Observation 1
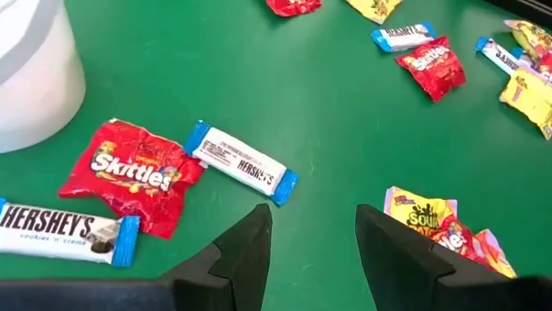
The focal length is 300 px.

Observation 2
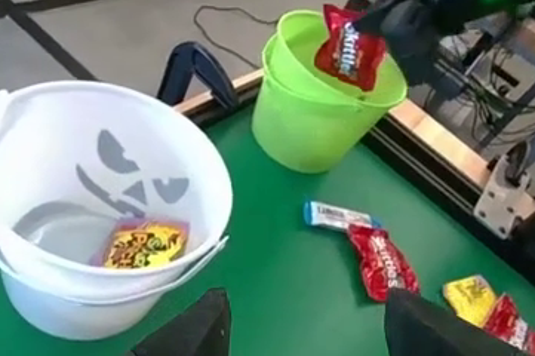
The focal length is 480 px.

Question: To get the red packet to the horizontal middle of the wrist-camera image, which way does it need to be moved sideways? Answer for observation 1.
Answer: Right.

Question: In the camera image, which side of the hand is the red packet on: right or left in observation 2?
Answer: Right.

